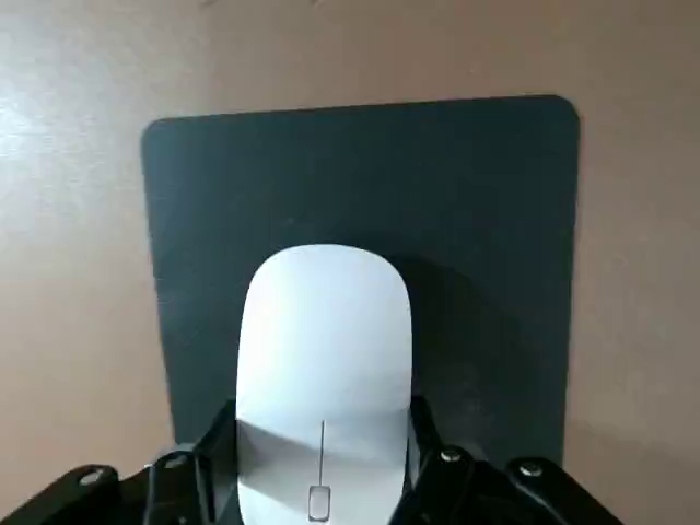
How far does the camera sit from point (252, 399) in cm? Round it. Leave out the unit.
14
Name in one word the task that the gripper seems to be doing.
Grasping
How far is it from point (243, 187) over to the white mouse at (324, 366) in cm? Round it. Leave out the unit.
8
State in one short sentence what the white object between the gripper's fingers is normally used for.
It is used to move the pointer and click on things on a computer.
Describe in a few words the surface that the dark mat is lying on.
A plain light brown tabletop
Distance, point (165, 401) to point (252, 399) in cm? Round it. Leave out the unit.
7
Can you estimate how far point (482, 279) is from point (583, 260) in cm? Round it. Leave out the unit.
4
